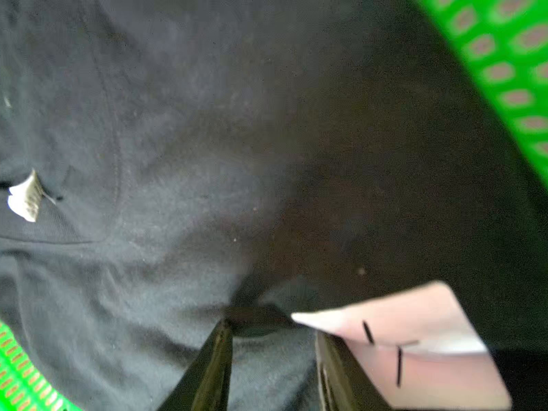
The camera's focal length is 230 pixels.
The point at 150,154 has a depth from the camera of 9 centimeters.
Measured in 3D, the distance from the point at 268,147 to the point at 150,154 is 5 centimeters.
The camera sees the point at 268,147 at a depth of 8 centimeters.
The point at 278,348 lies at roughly 11 centimeters from the camera.
